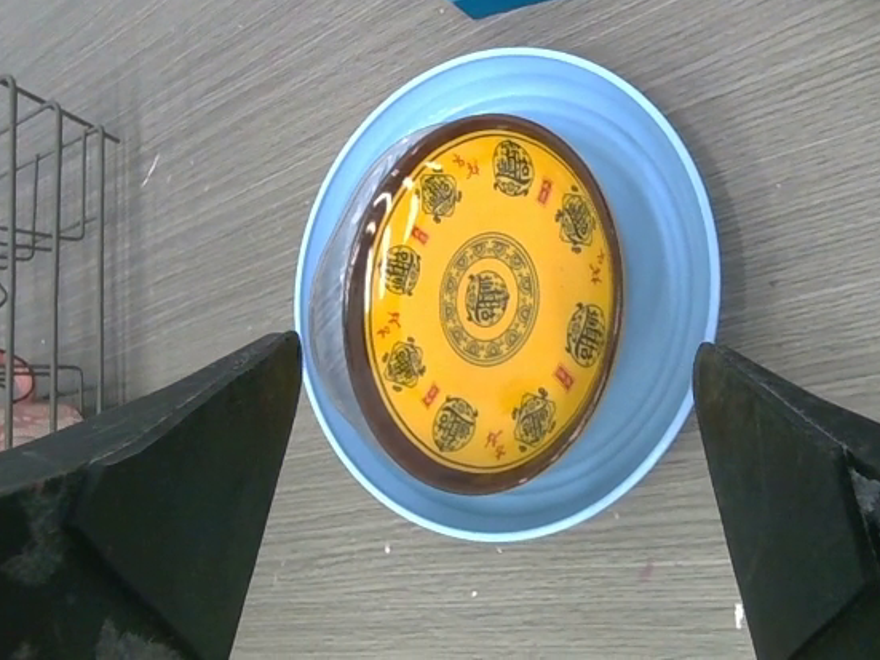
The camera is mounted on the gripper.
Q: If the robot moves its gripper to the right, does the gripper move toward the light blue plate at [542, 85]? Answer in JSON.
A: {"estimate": true}
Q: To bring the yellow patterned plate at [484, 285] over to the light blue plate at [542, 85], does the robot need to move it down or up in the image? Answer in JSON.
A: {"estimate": "up"}
